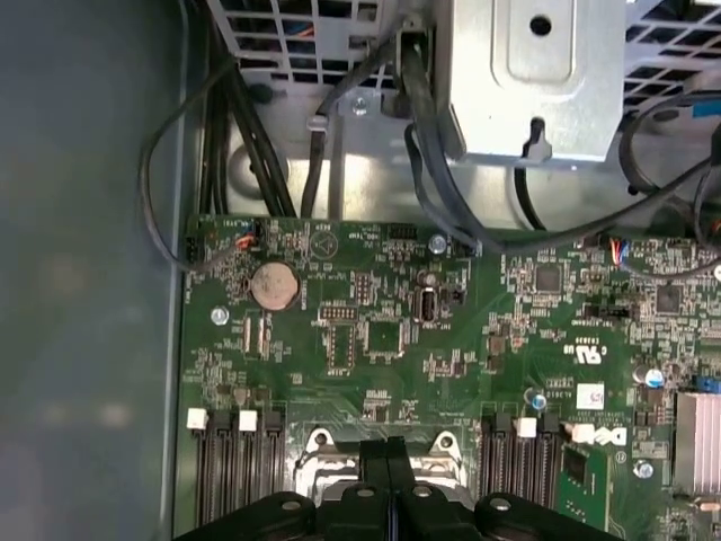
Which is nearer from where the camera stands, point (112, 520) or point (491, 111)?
point (491, 111)

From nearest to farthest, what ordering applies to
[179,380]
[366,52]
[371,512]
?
[371,512] < [366,52] < [179,380]

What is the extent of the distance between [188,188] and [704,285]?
0.241 meters

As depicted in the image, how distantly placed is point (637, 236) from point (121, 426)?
234 millimetres

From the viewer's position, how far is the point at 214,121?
0.208m

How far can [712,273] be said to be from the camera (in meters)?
0.207

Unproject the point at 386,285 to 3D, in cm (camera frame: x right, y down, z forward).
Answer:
(1.3, 0.5, 19.9)

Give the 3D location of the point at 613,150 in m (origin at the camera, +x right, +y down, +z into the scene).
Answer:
(0.126, -0.062, 0.220)

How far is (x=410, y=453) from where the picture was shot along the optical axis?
195 millimetres

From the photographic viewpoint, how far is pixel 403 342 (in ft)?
0.653

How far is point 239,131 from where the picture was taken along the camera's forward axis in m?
0.206

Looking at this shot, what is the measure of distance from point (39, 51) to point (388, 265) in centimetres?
13.9

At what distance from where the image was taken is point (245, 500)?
192 millimetres

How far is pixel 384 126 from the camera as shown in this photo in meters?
0.213

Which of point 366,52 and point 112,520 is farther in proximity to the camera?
point 366,52

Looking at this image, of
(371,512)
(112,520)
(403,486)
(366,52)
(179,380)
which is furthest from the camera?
(179,380)

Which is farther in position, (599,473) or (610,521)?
(610,521)

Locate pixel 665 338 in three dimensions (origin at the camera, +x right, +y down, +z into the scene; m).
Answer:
(0.143, 0.029, 0.205)

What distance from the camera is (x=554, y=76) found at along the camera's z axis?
12.0 centimetres

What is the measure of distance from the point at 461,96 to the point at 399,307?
4.02 inches

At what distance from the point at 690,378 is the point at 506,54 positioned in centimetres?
17.9

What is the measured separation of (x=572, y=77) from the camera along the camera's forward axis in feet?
0.393

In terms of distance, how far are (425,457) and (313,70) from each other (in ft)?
0.571
